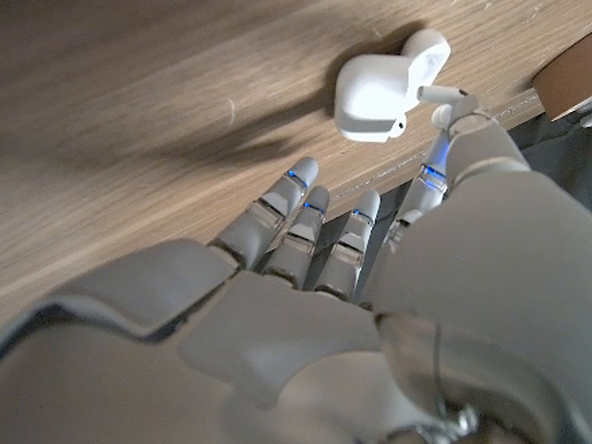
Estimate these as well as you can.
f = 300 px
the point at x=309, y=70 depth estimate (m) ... 0.132
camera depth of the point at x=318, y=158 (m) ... 0.244
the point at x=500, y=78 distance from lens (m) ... 0.258
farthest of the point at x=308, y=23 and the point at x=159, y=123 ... point at x=159, y=123
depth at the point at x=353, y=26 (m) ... 0.116
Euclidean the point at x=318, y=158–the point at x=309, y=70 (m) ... 0.114
